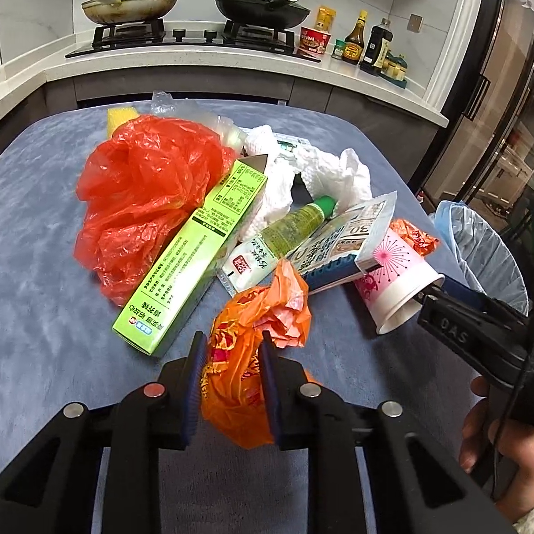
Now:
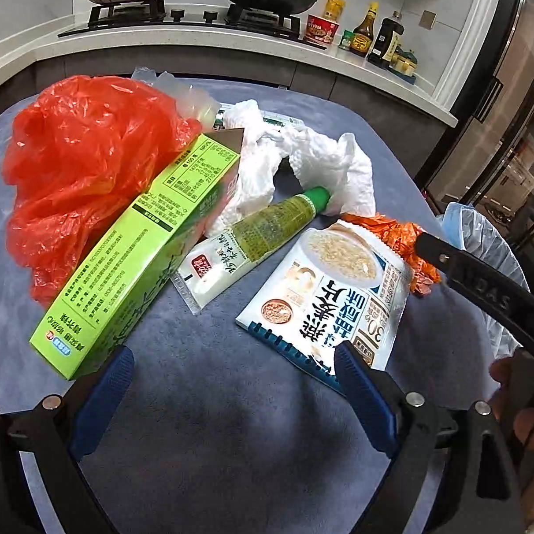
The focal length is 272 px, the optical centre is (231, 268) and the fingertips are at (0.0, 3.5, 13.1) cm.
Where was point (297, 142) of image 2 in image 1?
[308, 161]
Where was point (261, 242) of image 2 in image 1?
[284, 243]
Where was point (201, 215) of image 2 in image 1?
[241, 224]
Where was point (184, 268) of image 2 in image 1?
[227, 266]
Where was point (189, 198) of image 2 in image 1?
[235, 211]
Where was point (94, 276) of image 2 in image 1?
[169, 272]
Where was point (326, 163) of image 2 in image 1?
[332, 176]
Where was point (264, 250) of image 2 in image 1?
[286, 250]
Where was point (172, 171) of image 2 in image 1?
[218, 190]
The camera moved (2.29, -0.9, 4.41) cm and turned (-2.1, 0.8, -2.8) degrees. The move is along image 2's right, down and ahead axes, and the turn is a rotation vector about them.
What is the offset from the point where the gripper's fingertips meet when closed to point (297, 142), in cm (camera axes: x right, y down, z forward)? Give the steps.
Match in image 1: (308, 161)
Lens distortion: too large to triangulate
Depth ≈ 18.9 cm
Right of the camera ≈ 5.1 cm
Down from the camera ≈ -9.7 cm
From the fingertips = (right, down, depth) − fingertips = (5.1, -9.7, 18.9) − (0.0, 3.5, 13.1) = (5.1, -13.2, 5.8) cm
Between the fingers? no
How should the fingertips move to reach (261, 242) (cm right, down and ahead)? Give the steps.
Match in image 1: (284, 243)
Lens distortion: small
Without the rotation = (284, 243) rotated by (2.1, -0.8, 2.8) degrees = (282, 236)
Shift in x = 282 − 261 = 21 px
Pixels from centre = 282 − 231 = 51 px
Depth = (focal length × move right − pixels from centre × move ahead) / shift = (272 × 2.29 − 51 × 4.41) / 21 = (622.88 − 224.91) / 21 = 397.97 / 21 = 19.0 cm
Right of the camera = (x − centre x) × depth / focal length = (261 − 231) × 19.0 / 272 = 2.1 cm
Down from the camera = (y − centre y) × depth / focal length = (242 − 268) × 19.0 / 272 = -1.8 cm
From the fingertips = (right, down, depth) − fingertips = (2.1, -1.8, 19.0) − (0.0, 3.5, 13.1) = (2.1, -5.3, 5.9) cm
Between the fingers? no
